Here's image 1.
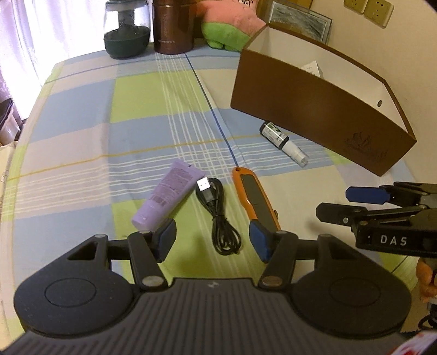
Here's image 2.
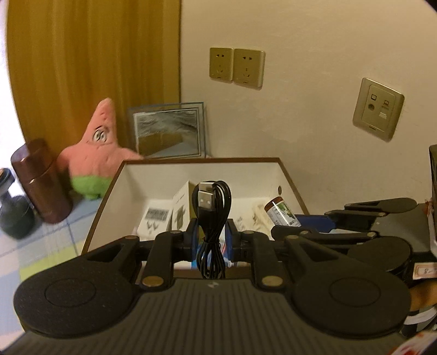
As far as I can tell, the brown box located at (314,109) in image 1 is 11.1 inches from the camera.
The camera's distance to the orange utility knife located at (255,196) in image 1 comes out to 9.6 inches.
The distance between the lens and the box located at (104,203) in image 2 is 12.3 inches.
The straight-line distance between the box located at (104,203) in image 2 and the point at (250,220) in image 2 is 11.9 inches.
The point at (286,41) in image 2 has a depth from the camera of 12.9 inches.
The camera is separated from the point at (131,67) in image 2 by 18.9 inches.
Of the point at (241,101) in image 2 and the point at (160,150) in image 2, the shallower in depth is the point at (241,101) in image 2.
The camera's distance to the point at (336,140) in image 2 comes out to 13.4 inches.
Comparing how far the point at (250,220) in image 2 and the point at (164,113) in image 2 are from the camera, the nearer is the point at (250,220) in image 2.
